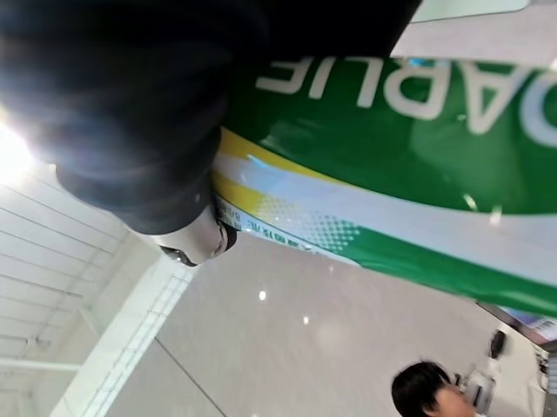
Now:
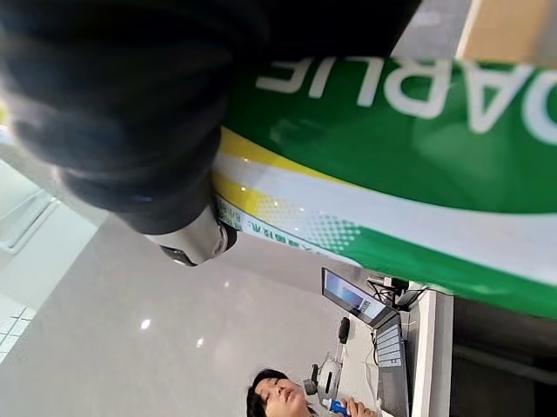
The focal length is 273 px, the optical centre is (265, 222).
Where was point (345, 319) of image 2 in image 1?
[499, 332]
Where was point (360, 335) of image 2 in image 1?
[521, 354]
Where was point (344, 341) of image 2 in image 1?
[495, 356]
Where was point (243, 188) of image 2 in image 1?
moved
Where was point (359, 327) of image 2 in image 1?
[519, 345]
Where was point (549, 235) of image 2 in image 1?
on the gripper
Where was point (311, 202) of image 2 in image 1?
moved
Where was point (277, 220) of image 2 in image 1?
moved
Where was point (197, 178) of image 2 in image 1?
on the gripper
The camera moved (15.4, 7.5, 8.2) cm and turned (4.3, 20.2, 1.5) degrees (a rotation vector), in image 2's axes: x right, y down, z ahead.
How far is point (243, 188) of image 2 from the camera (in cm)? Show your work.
Same point in image 1: it moved, so can't triangulate
Estimated depth: about 8.2 cm
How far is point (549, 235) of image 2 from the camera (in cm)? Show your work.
Same point in image 1: it moves with the camera, so can't triangulate
Estimated depth: about 5.0 cm
